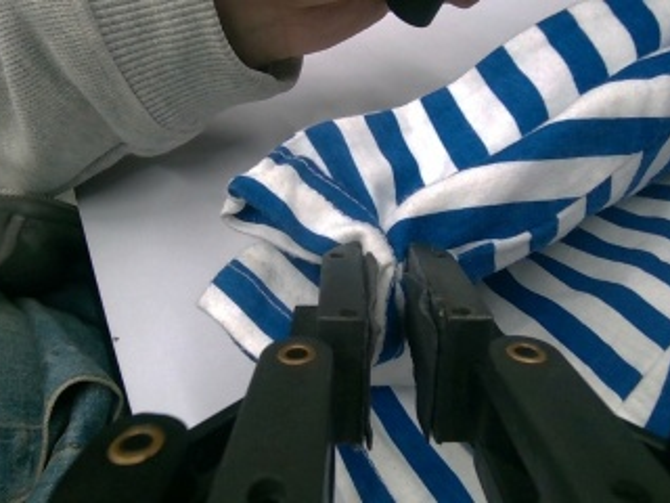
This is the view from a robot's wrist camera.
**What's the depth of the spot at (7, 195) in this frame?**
about 26.5 cm

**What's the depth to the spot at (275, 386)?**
about 6.2 cm

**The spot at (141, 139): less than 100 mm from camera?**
no

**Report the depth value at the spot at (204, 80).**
about 20.1 cm

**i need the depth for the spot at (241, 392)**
about 16.8 cm

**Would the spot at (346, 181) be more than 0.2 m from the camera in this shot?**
no

